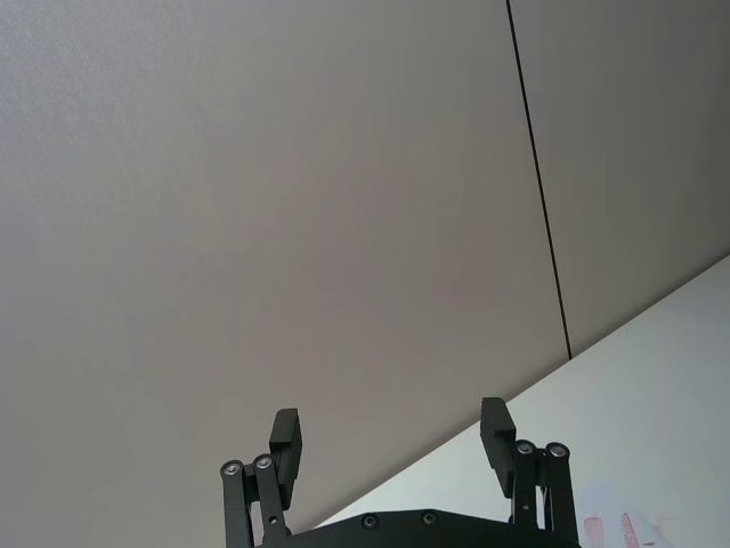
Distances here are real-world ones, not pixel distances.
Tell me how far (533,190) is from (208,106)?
345 mm

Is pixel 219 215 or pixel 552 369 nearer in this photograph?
pixel 219 215

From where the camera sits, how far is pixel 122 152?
306 mm

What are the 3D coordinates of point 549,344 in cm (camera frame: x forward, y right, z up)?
(54.9, 22.7, -8.4)

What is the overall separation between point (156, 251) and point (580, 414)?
1.250 ft

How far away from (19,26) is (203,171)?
5.19 inches

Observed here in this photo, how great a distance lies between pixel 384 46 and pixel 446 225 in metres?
0.172

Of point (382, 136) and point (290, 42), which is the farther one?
point (382, 136)

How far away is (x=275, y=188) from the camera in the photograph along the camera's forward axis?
360mm

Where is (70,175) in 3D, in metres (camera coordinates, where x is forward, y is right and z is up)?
(0.294, -0.194, 0.067)

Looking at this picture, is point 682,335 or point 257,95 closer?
point 257,95

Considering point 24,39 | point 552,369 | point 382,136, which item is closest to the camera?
point 24,39

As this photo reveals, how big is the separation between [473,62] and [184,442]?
426mm

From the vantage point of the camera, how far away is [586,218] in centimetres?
54.3

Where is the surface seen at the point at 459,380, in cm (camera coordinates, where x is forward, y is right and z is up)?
(48.6, 10.3, -11.3)

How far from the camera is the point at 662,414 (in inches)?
14.83

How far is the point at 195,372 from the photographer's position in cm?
35.2

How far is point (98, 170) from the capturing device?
301mm

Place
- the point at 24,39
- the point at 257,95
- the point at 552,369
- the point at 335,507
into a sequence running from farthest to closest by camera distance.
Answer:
the point at 552,369 → the point at 335,507 → the point at 257,95 → the point at 24,39

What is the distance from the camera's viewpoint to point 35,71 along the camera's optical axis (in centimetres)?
27.7

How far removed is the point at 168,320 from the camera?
337 millimetres

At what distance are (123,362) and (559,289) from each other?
1.540ft

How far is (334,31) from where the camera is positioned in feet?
1.186
